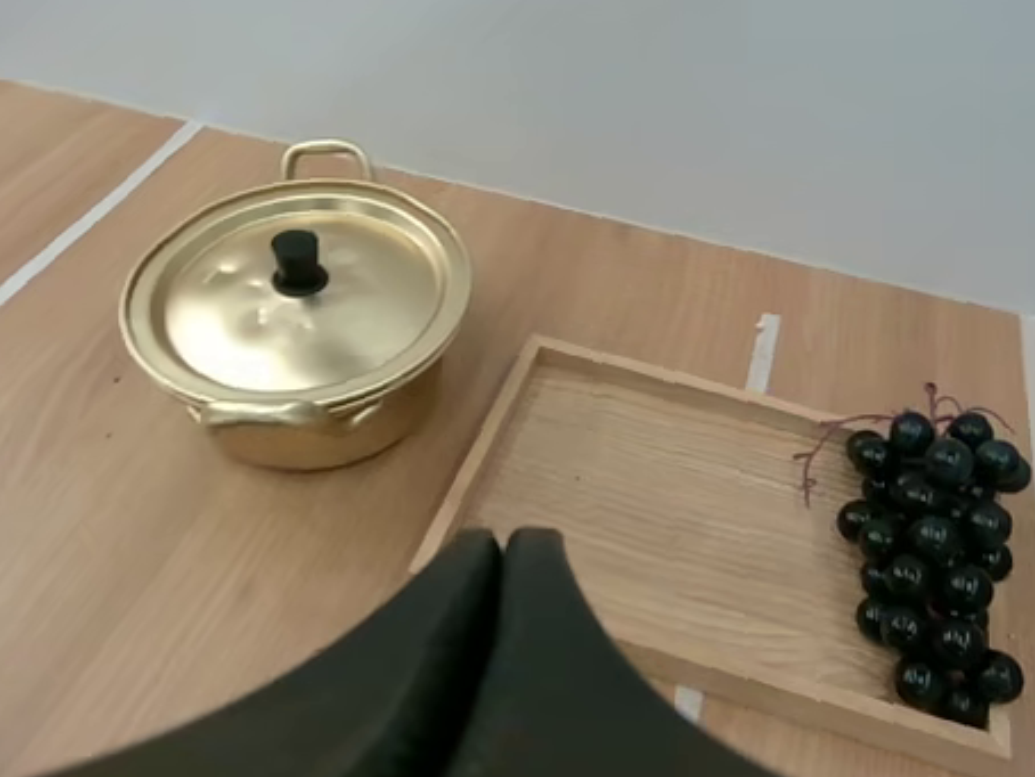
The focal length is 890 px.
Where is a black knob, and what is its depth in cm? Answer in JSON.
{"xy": [299, 274], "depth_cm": 42.8}
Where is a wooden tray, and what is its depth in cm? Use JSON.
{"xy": [664, 472], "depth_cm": 45.6}
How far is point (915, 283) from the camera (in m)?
0.585
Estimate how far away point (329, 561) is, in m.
0.416
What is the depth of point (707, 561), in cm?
42.1
